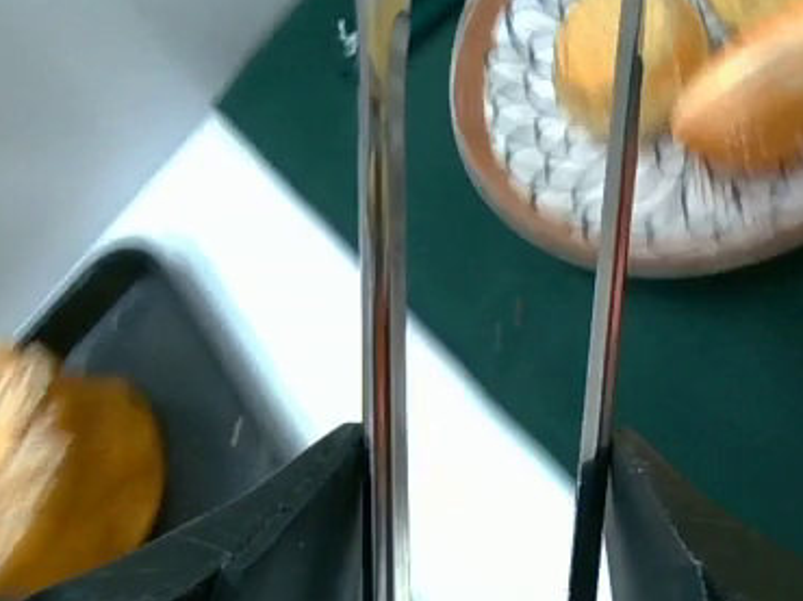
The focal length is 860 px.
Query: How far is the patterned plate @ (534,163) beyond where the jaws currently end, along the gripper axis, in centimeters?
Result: 20.6
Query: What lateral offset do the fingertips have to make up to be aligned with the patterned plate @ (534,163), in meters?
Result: right by 0.011
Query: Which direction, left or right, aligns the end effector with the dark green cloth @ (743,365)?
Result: right
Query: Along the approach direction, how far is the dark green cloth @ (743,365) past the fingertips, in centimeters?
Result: 11.3
